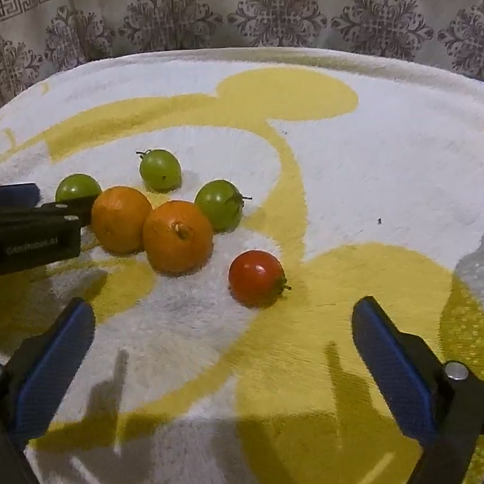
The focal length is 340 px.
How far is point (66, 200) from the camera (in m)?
0.205
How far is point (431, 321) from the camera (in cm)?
14.2
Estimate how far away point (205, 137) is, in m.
0.283
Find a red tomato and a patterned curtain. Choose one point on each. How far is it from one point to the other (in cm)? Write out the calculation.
Red tomato: pixel (256, 278), depth: about 16.0 cm
Patterned curtain: pixel (280, 0), depth: about 41.9 cm
Offset in the image plane: about 33.8 cm
Depth offset = 41.9 - 16.0 = 25.9 cm
Straight-line distance = sqrt(offset in the image plane^2 + depth offset^2) = sqrt(33.8^2 + 25.9^2) = 42.6 cm
